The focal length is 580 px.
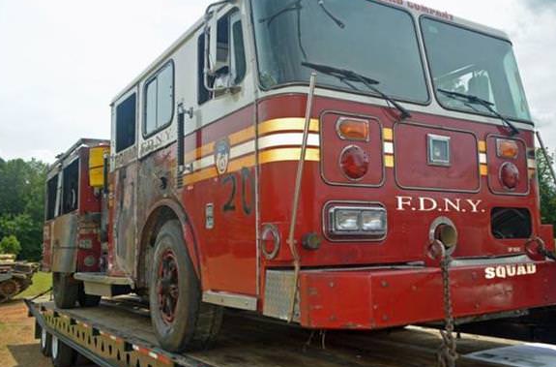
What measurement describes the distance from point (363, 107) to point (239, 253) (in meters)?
1.26

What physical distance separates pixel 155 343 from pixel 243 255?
1.74 metres

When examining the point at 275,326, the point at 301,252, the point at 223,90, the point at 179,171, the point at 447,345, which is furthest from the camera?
the point at 275,326

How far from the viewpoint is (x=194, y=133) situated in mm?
4688

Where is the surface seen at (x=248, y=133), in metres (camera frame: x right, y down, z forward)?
(-0.20, -0.33, 3.81)

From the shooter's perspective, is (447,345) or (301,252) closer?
(447,345)

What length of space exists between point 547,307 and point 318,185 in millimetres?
2068

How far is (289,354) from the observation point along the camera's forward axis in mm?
4620

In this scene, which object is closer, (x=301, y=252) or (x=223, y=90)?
(x=301, y=252)

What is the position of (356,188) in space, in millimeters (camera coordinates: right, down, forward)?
(489, 30, 3623)

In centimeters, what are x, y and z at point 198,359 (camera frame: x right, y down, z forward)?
(-59, 130, 430)

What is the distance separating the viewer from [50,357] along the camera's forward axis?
909 centimetres

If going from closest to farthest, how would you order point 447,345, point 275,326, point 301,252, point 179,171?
point 447,345, point 301,252, point 179,171, point 275,326

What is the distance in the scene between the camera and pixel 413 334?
18.3 ft

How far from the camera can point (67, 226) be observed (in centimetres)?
845

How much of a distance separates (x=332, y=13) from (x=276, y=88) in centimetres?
77

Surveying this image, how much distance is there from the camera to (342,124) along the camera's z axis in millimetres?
3626

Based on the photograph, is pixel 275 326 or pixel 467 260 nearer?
pixel 467 260

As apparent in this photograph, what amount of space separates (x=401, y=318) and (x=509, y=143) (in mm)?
2149

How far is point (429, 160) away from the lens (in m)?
4.00

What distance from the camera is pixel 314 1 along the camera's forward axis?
152 inches

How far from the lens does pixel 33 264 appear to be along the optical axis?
21.7m

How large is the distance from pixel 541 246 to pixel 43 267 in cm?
825
